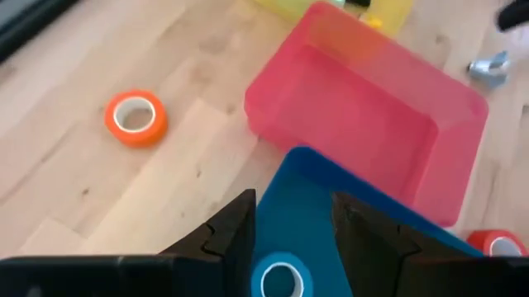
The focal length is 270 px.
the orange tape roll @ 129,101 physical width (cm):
6
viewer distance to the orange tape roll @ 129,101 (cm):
30
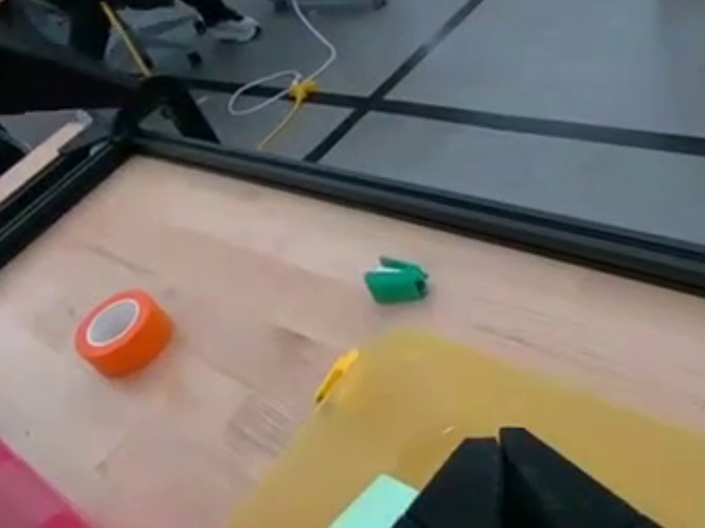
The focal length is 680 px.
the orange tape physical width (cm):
6
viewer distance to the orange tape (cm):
46
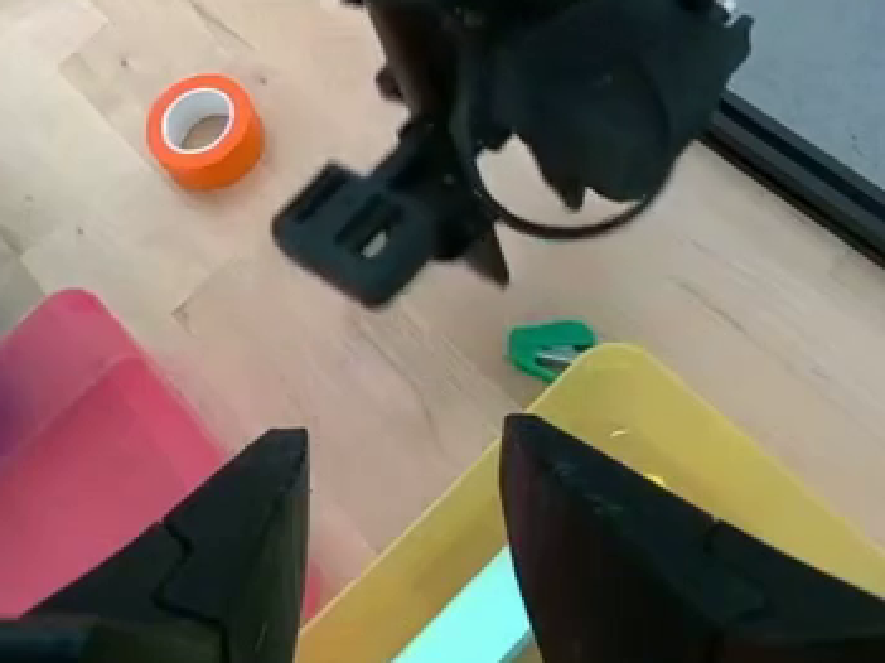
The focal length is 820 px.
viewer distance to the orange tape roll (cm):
44
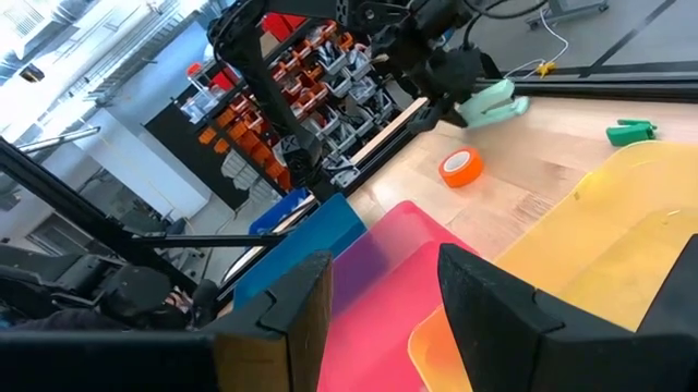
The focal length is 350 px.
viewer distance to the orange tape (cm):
51
